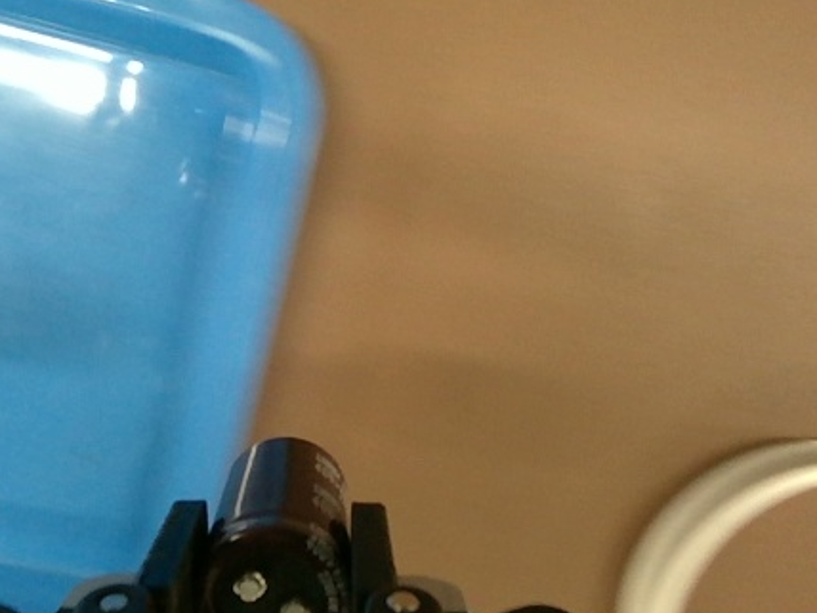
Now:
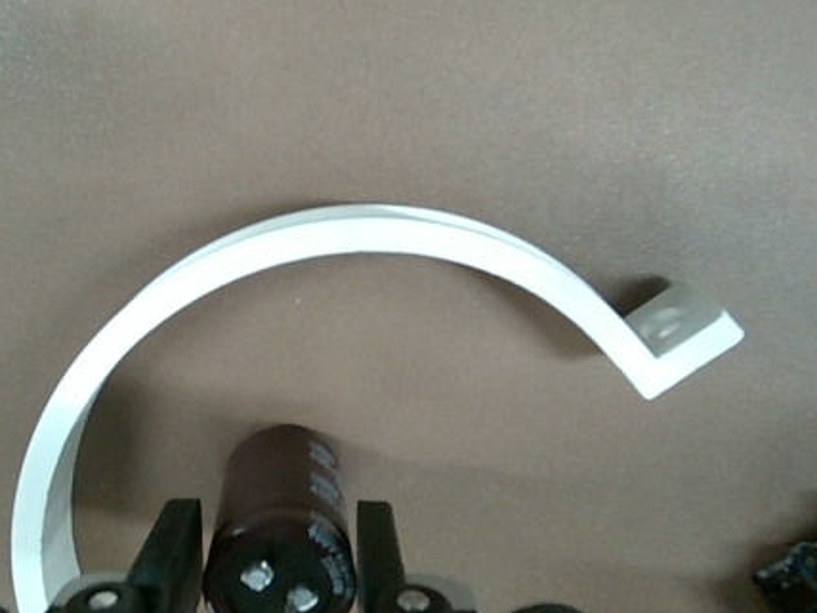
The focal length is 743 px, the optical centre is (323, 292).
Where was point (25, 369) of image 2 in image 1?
[624, 528]
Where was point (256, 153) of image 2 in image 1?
[753, 418]
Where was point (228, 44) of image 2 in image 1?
[747, 368]
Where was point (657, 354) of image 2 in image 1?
out of view
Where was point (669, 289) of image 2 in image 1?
out of view
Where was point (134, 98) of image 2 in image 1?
[699, 395]
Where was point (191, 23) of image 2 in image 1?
[732, 359]
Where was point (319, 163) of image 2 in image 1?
[783, 421]
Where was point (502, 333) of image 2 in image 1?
out of view
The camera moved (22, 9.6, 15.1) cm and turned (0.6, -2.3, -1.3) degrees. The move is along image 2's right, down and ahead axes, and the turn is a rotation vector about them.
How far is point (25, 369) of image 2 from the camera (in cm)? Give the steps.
Same point in image 1: (624, 528)
Lens distortion: small
With the camera's turn undone = (624, 528) rotated by (-0.6, 2.3, 1.3) degrees = (655, 548)
Parallax in x = 655 - 25 = 630 px
Pixels from centre = 655 - 323 = 332 px
Depth = (focal length · move right - pixels from centre · move ahead) / parallax = (743 · 22 - 332 · 15.1) / 630 = (16346 - 5013.2) / 630 = 11332.8 / 630 = 18.0 cm
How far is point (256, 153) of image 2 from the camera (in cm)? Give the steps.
Same point in image 1: (753, 418)
Lens distortion: small
With the camera's turn undone = (753, 418) rotated by (-0.6, 2.3, 1.3) degrees = (791, 440)
Parallax in x = 791 - 256 = 535 px
Pixels from centre = 791 - 323 = 468 px
Depth = (focal length · move right - pixels from centre · move ahead) / parallax = (743 · 22 - 468 · 15.1) / 535 = (16346 - 7066.8) / 535 = 9279.2 / 535 = 17.3 cm
